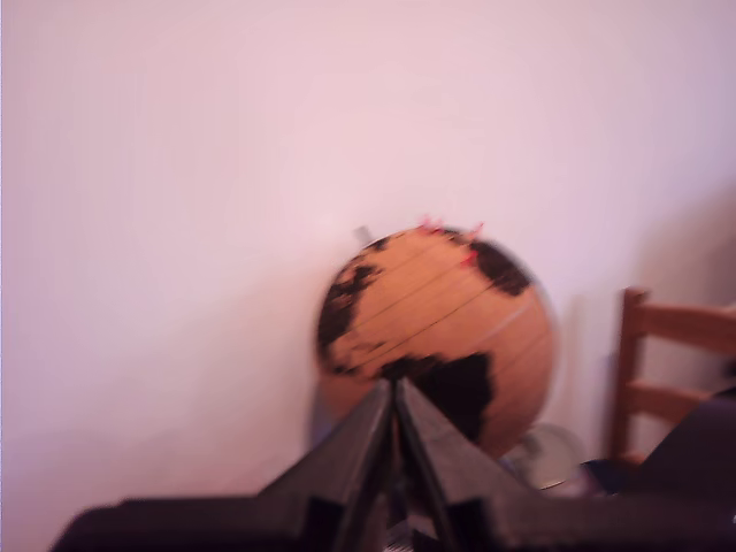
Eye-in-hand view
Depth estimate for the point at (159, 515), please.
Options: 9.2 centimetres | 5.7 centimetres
5.7 centimetres
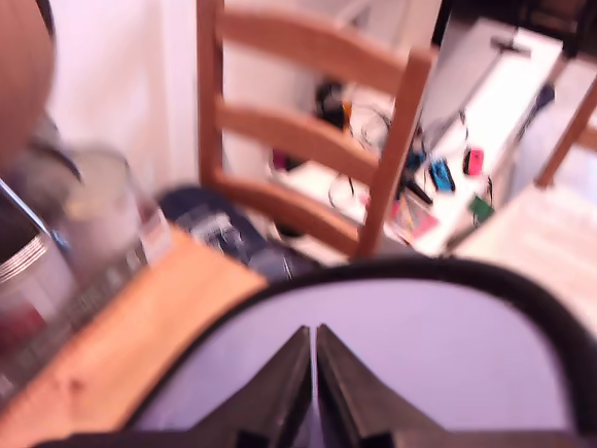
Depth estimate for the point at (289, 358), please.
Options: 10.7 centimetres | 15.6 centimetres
10.7 centimetres
